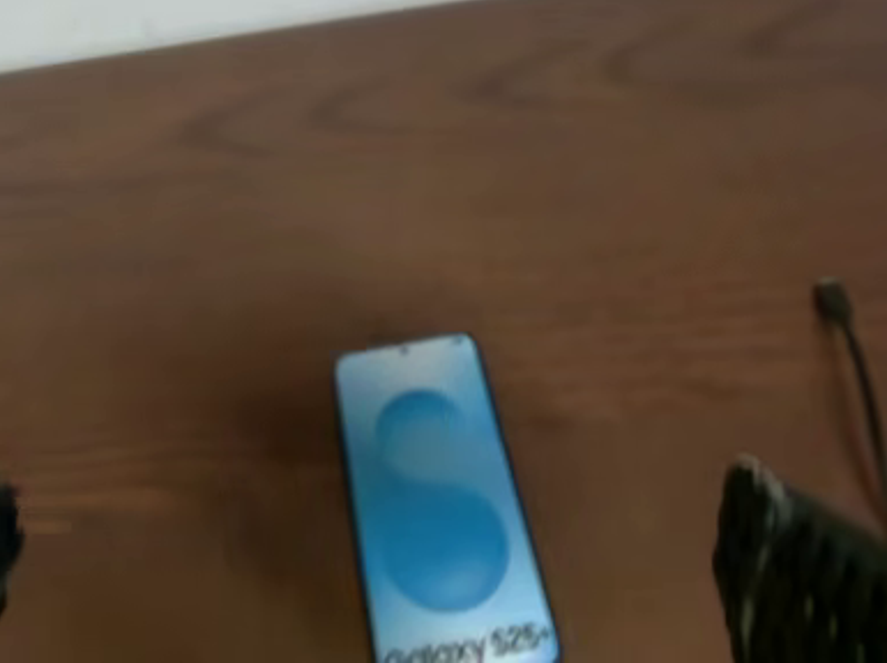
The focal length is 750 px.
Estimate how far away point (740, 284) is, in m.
0.41
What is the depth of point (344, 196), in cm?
45.8
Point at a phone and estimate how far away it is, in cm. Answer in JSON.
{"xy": [445, 551], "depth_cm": 31.9}
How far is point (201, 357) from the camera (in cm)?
39.4
